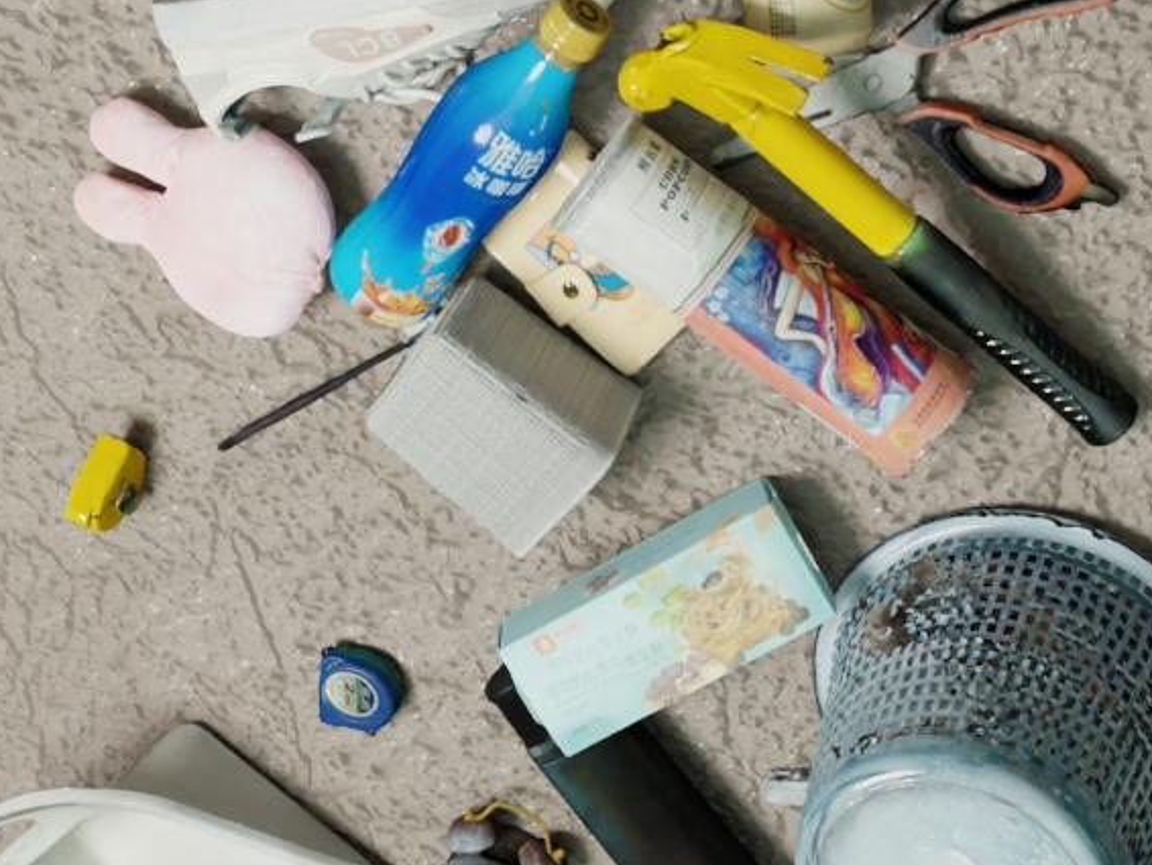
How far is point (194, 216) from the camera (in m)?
1.01
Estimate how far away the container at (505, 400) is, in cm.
100.1
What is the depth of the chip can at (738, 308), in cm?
92.8
